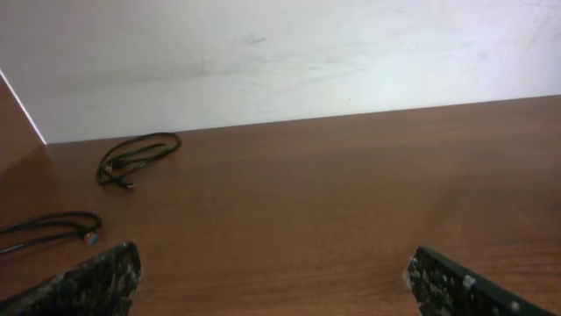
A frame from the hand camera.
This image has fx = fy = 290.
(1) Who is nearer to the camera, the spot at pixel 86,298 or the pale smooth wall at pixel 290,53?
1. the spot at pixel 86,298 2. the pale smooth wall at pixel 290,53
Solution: 1
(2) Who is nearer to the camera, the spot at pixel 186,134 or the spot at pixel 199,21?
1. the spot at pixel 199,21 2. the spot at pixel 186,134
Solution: 1
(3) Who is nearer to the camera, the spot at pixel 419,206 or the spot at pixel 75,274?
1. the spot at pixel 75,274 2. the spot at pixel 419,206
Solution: 1
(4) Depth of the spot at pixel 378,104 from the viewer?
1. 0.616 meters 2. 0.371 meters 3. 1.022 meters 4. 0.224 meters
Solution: 1
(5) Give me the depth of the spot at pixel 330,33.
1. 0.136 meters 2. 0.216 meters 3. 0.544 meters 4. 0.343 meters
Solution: 3
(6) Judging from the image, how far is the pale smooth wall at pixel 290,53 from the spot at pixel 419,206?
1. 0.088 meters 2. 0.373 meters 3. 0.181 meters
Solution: 2
